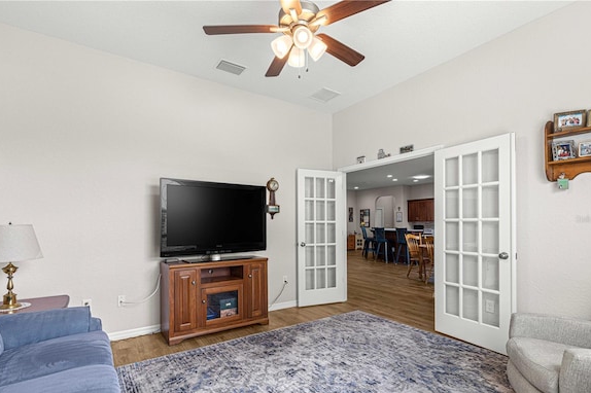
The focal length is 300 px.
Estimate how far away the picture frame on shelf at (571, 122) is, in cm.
235.5
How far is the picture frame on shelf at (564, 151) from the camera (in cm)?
238.3
